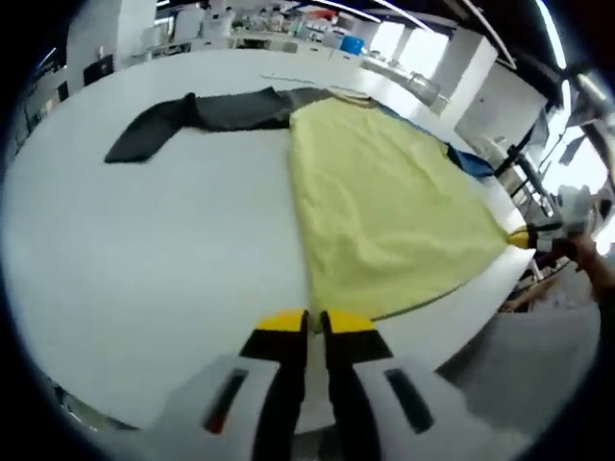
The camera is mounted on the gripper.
the dark grey sleeve at (192, 117) observed depth:
0.208 m
farther target (the spot at pixel (273, 114), the spot at pixel (367, 246)):
the spot at pixel (273, 114)
the spot at pixel (233, 272) distance from viewpoint:
0.128 m
straight-line distance the spot at pixel (353, 122) to the dark grey sleeve at (192, 117):
0.248 m
the spot at pixel (371, 134) range from camera:
0.293 m
camera depth of the spot at pixel (201, 294):
0.113 m
the spot at pixel (371, 134) to the spot at pixel (233, 272) dist:
0.282 m
distance camera to the spot at pixel (290, 88):
0.352 m
